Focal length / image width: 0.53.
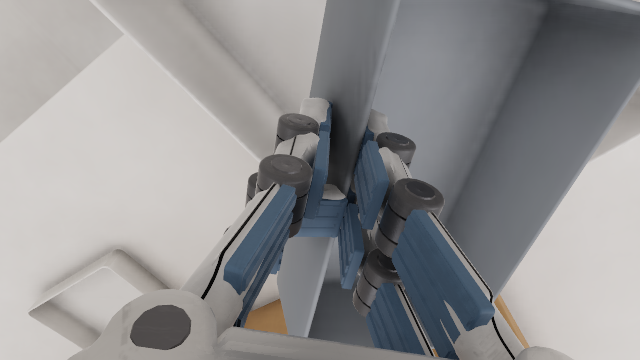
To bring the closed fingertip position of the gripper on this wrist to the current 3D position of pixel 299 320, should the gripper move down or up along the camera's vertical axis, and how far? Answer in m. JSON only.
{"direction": "down", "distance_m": 0.084}

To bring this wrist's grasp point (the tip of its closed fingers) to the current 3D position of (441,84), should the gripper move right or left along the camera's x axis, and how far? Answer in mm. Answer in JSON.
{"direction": "right", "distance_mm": 66}

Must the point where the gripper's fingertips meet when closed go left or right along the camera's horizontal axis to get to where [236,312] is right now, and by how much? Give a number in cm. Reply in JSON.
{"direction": "left", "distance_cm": 2.1}

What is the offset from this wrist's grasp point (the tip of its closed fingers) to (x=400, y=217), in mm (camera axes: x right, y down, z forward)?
(16, 14, -53)

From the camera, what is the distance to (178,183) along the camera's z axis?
0.471m

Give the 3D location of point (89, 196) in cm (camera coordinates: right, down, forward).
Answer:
(-32.1, 2.3, 48.5)

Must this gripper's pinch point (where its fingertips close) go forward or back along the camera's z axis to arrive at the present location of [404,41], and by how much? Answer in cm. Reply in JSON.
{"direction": "forward", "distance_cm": 3.5}

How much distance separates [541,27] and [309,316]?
0.673 feet

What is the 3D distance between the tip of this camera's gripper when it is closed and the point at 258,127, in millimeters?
191

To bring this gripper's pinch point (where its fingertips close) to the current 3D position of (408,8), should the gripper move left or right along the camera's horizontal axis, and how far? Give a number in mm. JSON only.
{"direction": "right", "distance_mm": 39}

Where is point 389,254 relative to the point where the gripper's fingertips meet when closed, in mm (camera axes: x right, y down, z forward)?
(14, 26, -47)

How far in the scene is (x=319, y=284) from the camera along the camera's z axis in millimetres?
169

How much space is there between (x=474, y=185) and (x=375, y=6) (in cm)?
16.7

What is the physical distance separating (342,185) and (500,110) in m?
0.142

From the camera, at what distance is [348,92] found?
136 millimetres

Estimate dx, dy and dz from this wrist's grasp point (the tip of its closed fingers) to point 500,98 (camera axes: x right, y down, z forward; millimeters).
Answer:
(109, -48, 72)

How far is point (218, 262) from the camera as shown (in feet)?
0.212

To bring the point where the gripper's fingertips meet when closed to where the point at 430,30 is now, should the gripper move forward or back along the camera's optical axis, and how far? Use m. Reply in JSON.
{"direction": "forward", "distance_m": 0.036}

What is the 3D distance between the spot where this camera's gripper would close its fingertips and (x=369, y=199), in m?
0.045

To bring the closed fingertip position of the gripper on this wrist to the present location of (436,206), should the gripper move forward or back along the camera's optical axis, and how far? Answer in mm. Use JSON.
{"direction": "back", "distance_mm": 56}
